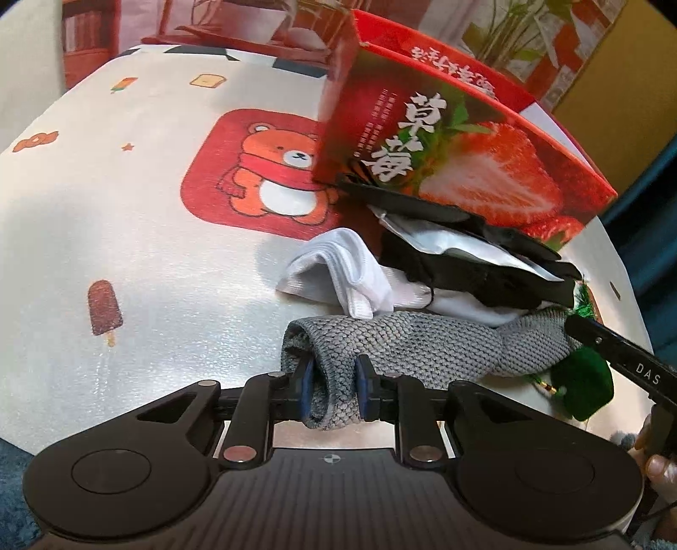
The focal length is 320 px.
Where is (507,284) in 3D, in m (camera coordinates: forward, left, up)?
(0.212, -0.131, 0.000)

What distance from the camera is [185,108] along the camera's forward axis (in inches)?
10.87

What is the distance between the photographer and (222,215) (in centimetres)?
21.6

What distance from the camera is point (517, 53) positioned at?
18.20 inches

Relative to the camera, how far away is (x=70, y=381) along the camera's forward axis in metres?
0.12

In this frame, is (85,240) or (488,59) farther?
(488,59)

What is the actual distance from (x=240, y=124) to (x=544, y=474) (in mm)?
340

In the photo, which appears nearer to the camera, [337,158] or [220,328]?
[220,328]

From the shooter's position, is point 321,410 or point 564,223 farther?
point 564,223

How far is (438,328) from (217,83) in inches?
14.94

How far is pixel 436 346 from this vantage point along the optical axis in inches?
6.41

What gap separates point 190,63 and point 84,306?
395 millimetres

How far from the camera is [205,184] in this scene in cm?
22.7

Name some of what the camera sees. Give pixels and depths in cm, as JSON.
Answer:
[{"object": "grey knitted sock", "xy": [423, 343], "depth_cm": 16.2}, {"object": "tablecloth", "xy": [148, 254], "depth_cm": 18.2}, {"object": "white sock", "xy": [339, 271], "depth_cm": 16.5}, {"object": "green pouch", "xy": [584, 389], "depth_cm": 18.7}]

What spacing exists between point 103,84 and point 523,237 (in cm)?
51.1

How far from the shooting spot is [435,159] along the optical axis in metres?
0.23

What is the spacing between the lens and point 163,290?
0.17 metres

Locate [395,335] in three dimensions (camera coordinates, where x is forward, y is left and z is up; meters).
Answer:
(0.160, -0.032, -0.026)
